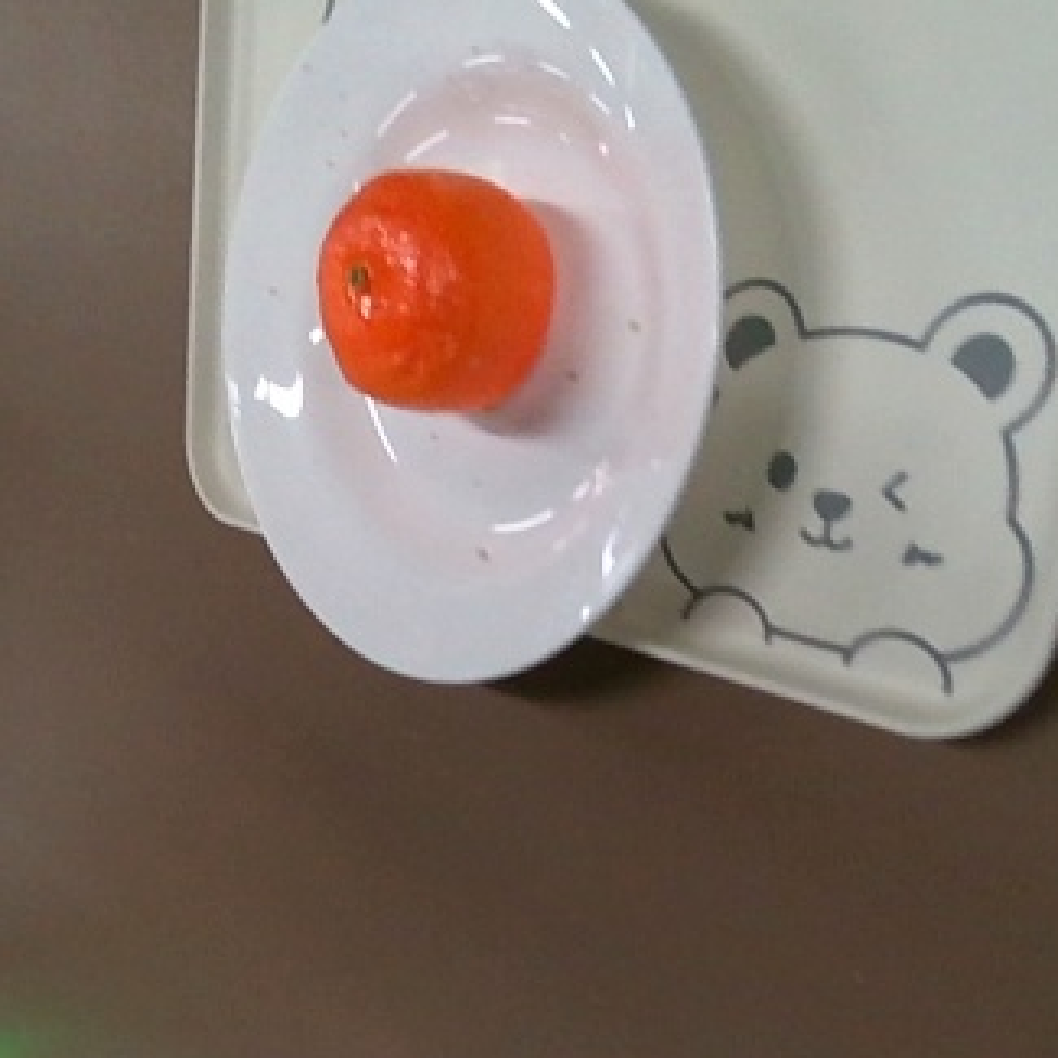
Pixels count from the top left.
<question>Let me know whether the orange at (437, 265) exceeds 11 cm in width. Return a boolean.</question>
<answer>false</answer>
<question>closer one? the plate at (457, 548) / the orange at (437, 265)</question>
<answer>the orange</answer>
